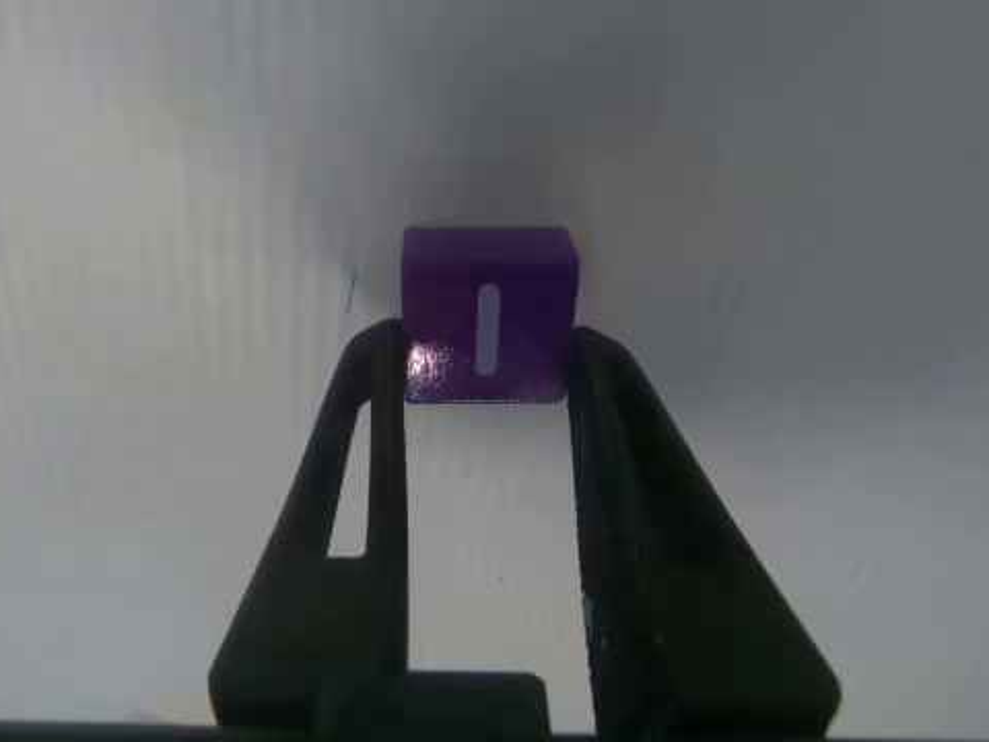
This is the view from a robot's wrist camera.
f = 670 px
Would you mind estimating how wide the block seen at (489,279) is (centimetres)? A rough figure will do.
3
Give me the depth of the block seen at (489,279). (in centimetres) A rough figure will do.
11
